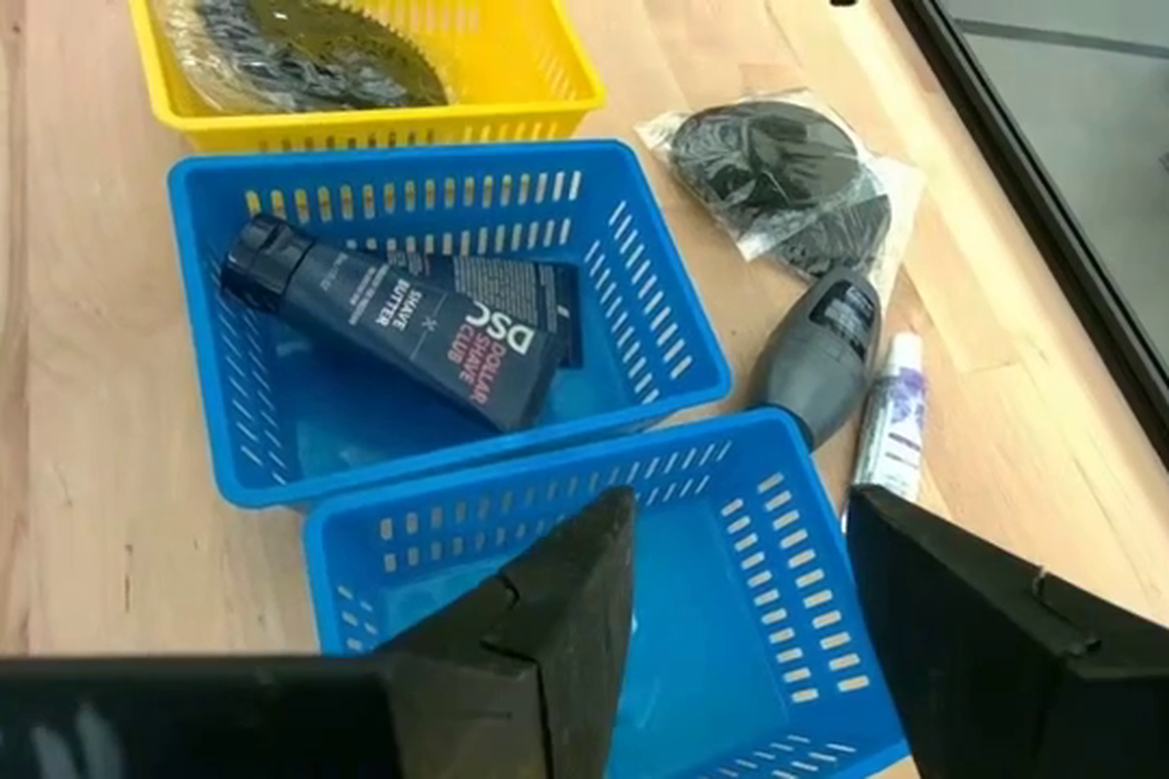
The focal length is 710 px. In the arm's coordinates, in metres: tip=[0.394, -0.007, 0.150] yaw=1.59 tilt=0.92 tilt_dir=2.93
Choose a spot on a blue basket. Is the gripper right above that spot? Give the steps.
Blue basket: pixel (624, 282)
Going straight down, the gripper lands at: (572, 668)
Error right in the picture: about 0.004 m
Error up in the picture: about 0.139 m
Picture right, in the arm's axes = (cos(yaw), sin(yaw)) = (cos(1.59), sin(1.59)) = (-0.019, 1.000)
Picture up, in the arm's axes = (-sin(yaw), cos(yaw)) = (-1.000, -0.019)
Move = error right * picture right + error up * picture up = 0.004 * (-0.019, 1.000) + 0.139 * (-1.000, -0.019) = (-0.139, 0.001) m
New position = tip + move = (0.394, -0.007) + (-0.139, 0.001) = (0.255, -0.006) m
Length of the move = sqrt((-0.139)^2 + 0.001^2) = 0.139 m
Lined up (within 0.02 m)? 0.139 >= 0.02, so no
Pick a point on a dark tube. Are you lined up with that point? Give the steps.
Dark tube: pixel (399, 321)
Going straight down, the gripper lands at: (572, 668)
Error right in the picture: about -0.071 m
Error up in the picture: about 0.089 m
Picture right, in the arm's axes = (cos(yaw), sin(yaw)) = (cos(1.59), sin(1.59)) = (-0.019, 1.000)
Picture up, in the arm's axes = (-sin(yaw), cos(yaw)) = (-1.000, -0.019)
Move = error right * picture right + error up * picture up = -0.071 * (-0.019, 1.000) + 0.089 * (-1.000, -0.019) = (-0.088, -0.073) m
New position = tip + move = (0.394, -0.007) + (-0.088, -0.073) = (0.306, -0.080) m
Length of the move = sqrt((-0.088)^2 + (-0.073)^2) = 0.114 m
Lined up (within 0.02 m)? 0.114 >= 0.02, so no
